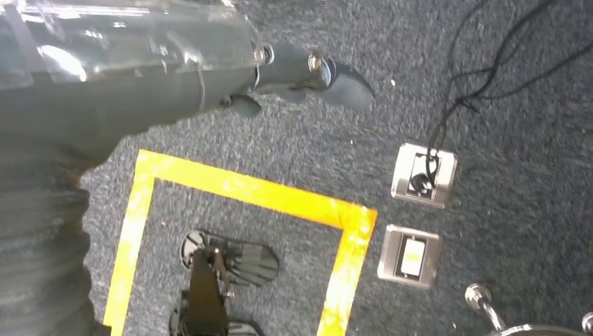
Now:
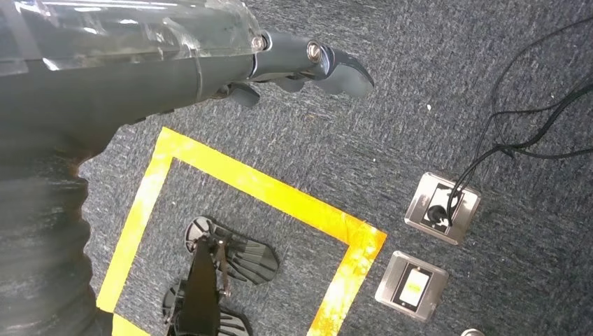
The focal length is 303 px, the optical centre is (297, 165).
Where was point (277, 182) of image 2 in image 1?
[263, 181]
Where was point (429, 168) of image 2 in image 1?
[404, 140]
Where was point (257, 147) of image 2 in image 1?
[237, 151]
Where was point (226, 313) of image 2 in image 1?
[235, 322]
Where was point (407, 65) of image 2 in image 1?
[365, 47]
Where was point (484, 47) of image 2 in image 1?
[433, 18]
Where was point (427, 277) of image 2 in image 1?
[423, 245]
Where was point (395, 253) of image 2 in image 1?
[388, 228]
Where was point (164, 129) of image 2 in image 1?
[141, 151]
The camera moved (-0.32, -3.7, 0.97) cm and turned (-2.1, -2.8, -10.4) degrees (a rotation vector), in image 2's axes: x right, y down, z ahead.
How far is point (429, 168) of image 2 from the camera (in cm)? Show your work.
Match in image 1: (404, 140)
Lens distortion: small
Corrected for the turn = (404, 140) rotated by (2.1, 2.8, 10.4) degrees = (425, 150)
Shift in y = 150 - 168 = -18 px
Pixels from centre = 150 - 165 = -15 px
Depth = (focal length · move down - pixels from centre · move ahead) / shift = (303 · (-3.7) - (-15) · 0.97) / (-18) = (-1121.1 - (-14.55)) / (-18) = -1106.55 / (-18) = 61.5 cm
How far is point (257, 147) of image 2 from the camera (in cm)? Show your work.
Match in image 1: (237, 151)
Lens distortion: small
Corrected for the turn = (237, 151) rotated by (2.1, 2.8, 10.4) degrees = (257, 131)
Shift in y = 131 - 147 = -16 px
Pixels from centre = 131 - 165 = -34 px
Depth = (focal length · move down - pixels from centre · move ahead) / shift = (303 · (-3.7) - (-34) · 0.97) / (-16) = (-1121.1 - (-32.98)) / (-16) = -1088.12 / (-16) = 68.0 cm
